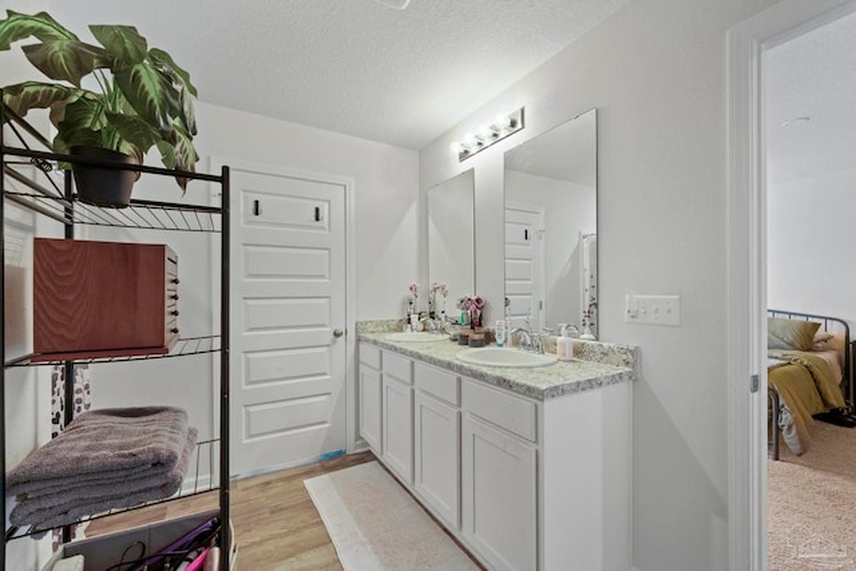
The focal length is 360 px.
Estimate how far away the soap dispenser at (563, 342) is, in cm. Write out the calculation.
Edges: (565, 323), (565, 360)
True size ≈ 18.1 cm
Size in pixels = 360 − 323 = 37 px
Distance = focal length × true size / size in pixels = 360 × 18.1 / 37 = 176.1 cm
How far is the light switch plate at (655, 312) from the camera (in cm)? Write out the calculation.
Edges: (624, 309), (680, 310)
True size ≈ 22.9 cm
Size in pixels = √((680 − 624)² + (310 − 309)²) = 56 px
Distance = focal length × true size / size in pixels = 360 × 22.9 / 56 = 147.2 cm
